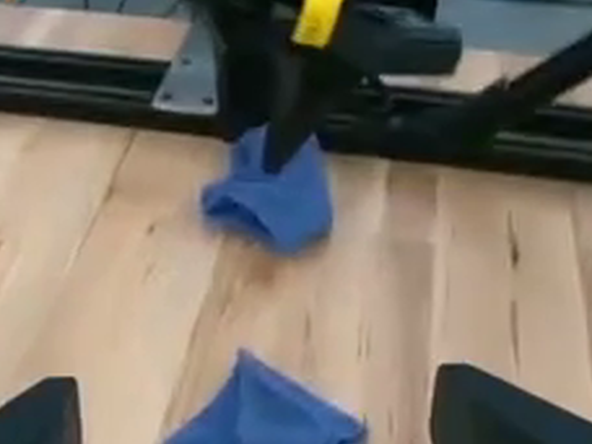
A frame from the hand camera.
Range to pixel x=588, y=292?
approximately 54.7cm
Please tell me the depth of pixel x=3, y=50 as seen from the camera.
approximately 69.9cm
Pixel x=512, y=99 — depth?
approximately 62.6cm
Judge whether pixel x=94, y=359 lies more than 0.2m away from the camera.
yes
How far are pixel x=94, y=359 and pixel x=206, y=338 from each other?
approximately 6.6cm
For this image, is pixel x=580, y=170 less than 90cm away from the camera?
yes
